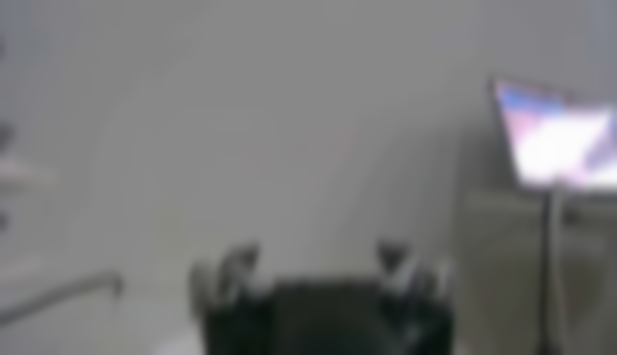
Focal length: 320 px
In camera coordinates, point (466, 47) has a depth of 696 millimetres.
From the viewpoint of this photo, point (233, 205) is 575 millimetres away.
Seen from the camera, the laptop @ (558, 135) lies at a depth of 640 millimetres.
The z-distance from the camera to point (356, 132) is 630 millimetres.
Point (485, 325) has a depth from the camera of 680 millimetres.
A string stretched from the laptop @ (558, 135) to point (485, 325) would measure 426 millimetres.
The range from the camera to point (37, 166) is 505 millimetres.
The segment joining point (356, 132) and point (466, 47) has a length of 329 millimetres.
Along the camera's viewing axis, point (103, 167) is 526 millimetres out.
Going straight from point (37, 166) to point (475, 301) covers 862 millimetres.
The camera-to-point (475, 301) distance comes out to 679 millimetres.
